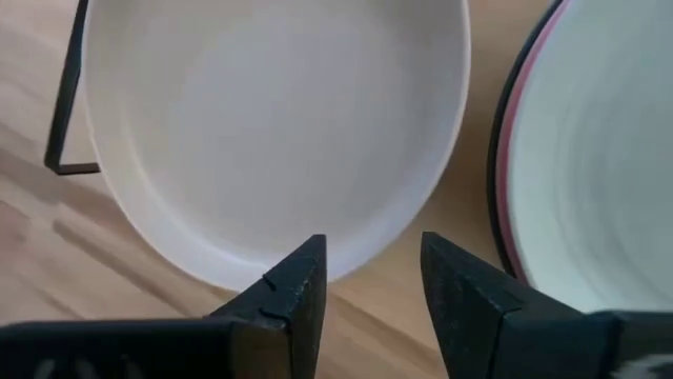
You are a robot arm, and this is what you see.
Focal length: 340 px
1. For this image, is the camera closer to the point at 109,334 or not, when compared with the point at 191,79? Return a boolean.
true
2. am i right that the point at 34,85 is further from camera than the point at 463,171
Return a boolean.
true
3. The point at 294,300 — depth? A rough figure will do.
63 mm
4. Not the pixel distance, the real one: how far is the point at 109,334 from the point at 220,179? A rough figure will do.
156 mm
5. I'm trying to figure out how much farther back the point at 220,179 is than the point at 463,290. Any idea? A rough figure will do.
108 mm
